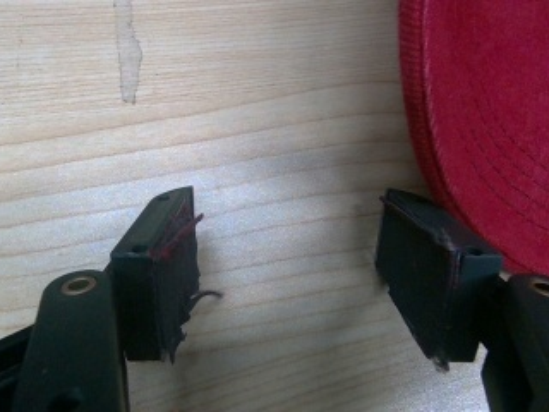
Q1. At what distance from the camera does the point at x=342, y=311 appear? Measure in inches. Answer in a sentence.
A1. The range from the camera to the point at x=342, y=311 is 4.1 inches.

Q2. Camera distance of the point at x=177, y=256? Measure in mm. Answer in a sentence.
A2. Measured from the camera, the point at x=177, y=256 is 77 millimetres away.

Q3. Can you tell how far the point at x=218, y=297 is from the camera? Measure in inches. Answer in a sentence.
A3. The distance from the camera to the point at x=218, y=297 is 4.1 inches.

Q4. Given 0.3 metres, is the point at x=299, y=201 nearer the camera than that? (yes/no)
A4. yes

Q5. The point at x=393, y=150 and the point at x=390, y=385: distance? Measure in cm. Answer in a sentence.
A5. The distance of the point at x=393, y=150 from the point at x=390, y=385 is about 7.2 centimetres.

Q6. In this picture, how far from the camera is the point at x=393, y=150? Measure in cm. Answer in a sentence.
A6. The point at x=393, y=150 has a depth from the camera of 12.6 centimetres.

